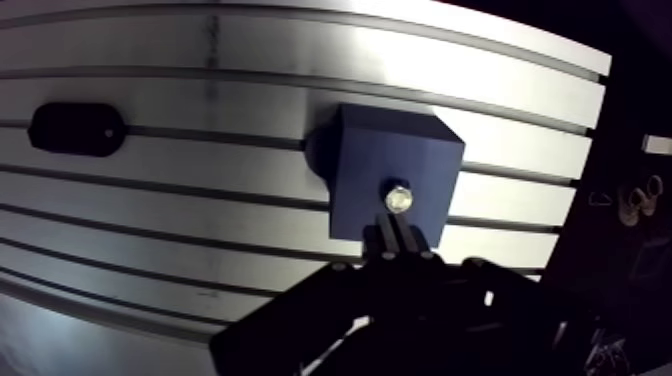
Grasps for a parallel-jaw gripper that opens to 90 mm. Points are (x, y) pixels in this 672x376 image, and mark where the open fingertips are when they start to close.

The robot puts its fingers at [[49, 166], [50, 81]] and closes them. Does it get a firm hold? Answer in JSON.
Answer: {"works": true}

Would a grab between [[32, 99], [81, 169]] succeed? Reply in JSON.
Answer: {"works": true}

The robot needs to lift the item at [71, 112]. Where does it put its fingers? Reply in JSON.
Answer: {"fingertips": [[74, 91], [80, 163]]}

